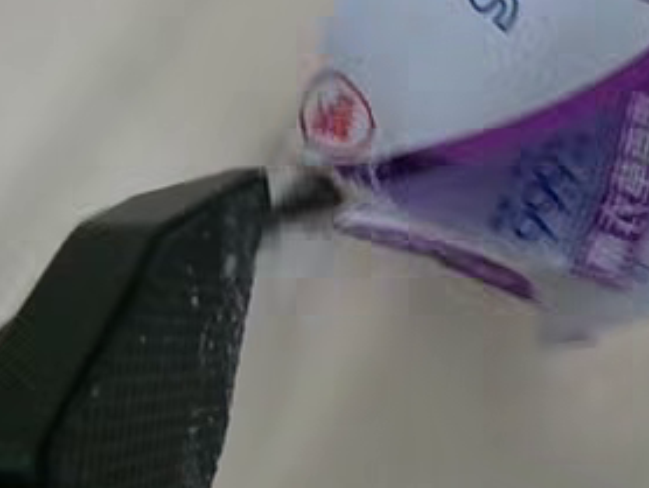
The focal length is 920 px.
- Length of the straight line joining the surface at [117, 440] and the surface at [73, 332]?
- I get 0.3 inches.
- I'd like the distance from the camera to the surface at [640, 234].
- 4.5 inches, roughly.
- Distance from the surface at [75, 234] to the surface at [101, 430]?
- Straight line: 0.7 inches.
- Hey, which is nearer the camera, the surface at [222, 297] or the surface at [101, 430]?
- I'd say the surface at [101, 430].
- Kindly provide the distance between the surface at [566, 43] and the surface at [222, 297].
- That's roughly 2.1 inches.
- Depth to the surface at [75, 234], please.
- 3.1 inches.
- Which is farther out, the surface at [73, 332] or the surface at [566, 43]?
- The surface at [566, 43] is more distant.
- What depth does the camera see the surface at [117, 440] at?
- It's 2.8 inches away.
